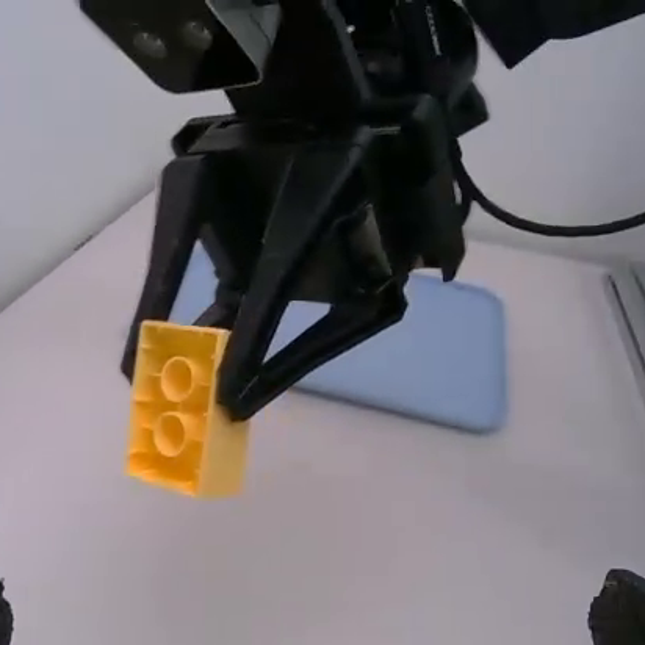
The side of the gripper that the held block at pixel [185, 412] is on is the left.
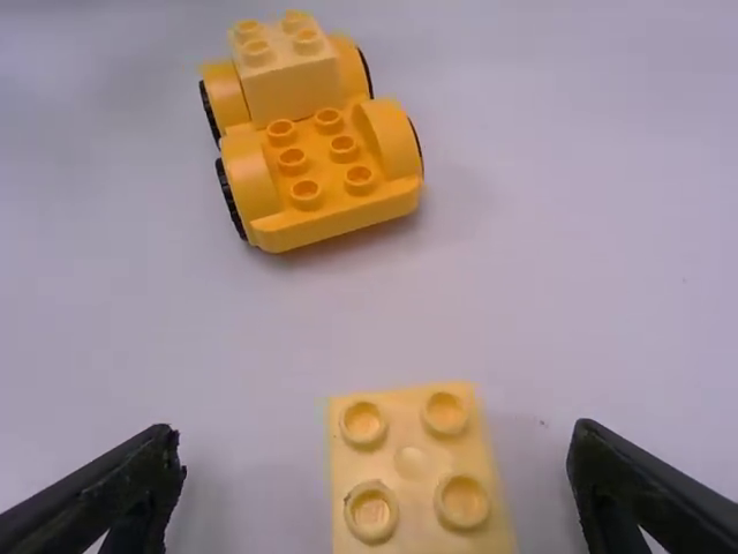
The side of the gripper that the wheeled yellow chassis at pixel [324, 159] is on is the left.
